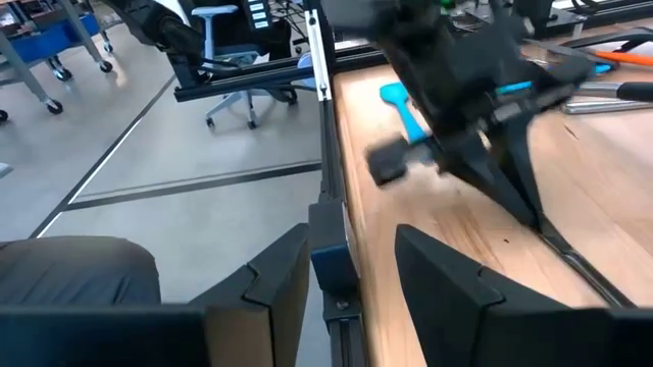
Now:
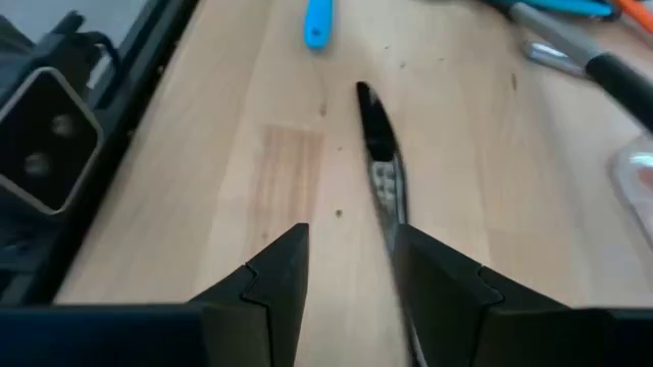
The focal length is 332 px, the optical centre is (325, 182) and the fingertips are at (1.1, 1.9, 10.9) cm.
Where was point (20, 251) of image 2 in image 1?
[345, 307]
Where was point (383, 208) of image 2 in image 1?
[533, 228]
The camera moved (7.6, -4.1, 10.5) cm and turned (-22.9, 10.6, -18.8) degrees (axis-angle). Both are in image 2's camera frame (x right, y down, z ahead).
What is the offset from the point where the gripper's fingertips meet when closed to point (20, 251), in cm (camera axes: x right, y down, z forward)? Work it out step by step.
Match in image 1: (345, 307)
Lens distortion: small
Corrected for the turn = (345, 307) rotated by (22.9, -10.6, 18.8) degrees = (266, 161)
Shift in x = 266 − 20 = 246 px
Pixels from centre = 266 − 325 = -59 px
Depth = (focal length × move right − pixels from centre × move ahead) / shift = (332 × 7.6 − (-59) × 10.5) / 246 = (2523.2 − (-619.5)) / 246 = 3142.7 / 246 = 12.8 cm
Right of the camera = (x − centre x) × depth / focal length = (20 − 325) × 12.8 / 332 = -11.8 cm
Down from the camera = (y − centre y) × depth / focal length = (251 − 182) × 12.8 / 332 = 2.7 cm
From the fingertips = (right, down, depth) − fingertips = (-11.8, 2.7, 12.8) − (1.1, 1.9, 10.9) = (-12.9, 0.8, 1.9) cm
Is that point where the fingertips would close? no
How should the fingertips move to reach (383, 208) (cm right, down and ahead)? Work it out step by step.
Match in image 1: (533, 228)
Lens distortion: small
Corrected for the turn = (533, 228) rotated by (22.9, -10.6, 18.8) degrees = (452, 147)
Shift in x = 452 − 383 = 69 px
Pixels from centre = 452 − 325 = 127 px
Depth = (focal length × move right − pixels from centre × move ahead) / shift = (332 × 7.6 − 127 × 10.5) / 69 = (2523.2 − 1333.5) / 69 = 1189.7 / 69 = 17.2 cm
Right of the camera = (x − centre x) × depth / focal length = (383 − 325) × 17.2 / 332 = 3.0 cm
Down from the camera = (y − centre y) × depth / focal length = (208 − 182) × 17.2 / 332 = 1.3 cm
From the fingertips = (right, down, depth) − fingertips = (3.0, 1.3, 17.2) − (1.1, 1.9, 10.9) = (1.9, -0.6, 6.3) cm
Is that point where the fingertips would close? no
